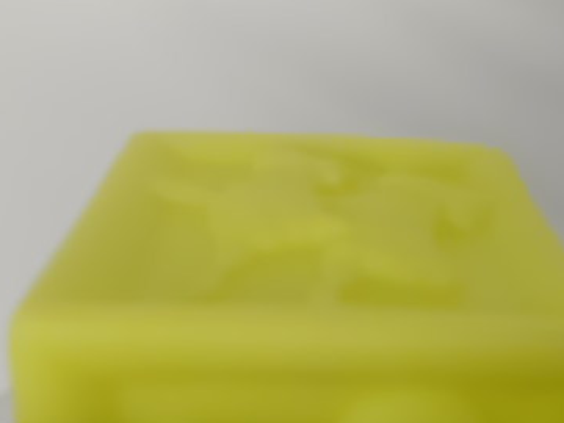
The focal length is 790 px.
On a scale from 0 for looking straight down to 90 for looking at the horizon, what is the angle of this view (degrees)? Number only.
21

